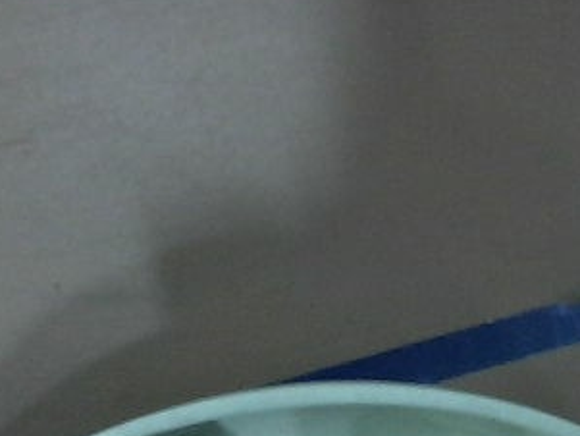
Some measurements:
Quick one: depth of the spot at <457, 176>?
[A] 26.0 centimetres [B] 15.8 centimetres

[B] 15.8 centimetres

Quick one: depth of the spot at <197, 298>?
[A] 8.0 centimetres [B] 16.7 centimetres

[B] 16.7 centimetres

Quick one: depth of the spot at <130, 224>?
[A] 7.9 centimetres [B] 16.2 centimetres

[B] 16.2 centimetres

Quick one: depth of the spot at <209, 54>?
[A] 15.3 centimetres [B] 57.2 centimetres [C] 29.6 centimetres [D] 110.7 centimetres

[A] 15.3 centimetres

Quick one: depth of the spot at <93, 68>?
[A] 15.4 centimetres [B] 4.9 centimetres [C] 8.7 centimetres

[A] 15.4 centimetres

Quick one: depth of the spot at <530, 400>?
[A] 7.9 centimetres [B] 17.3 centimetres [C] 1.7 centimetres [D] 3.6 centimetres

[B] 17.3 centimetres

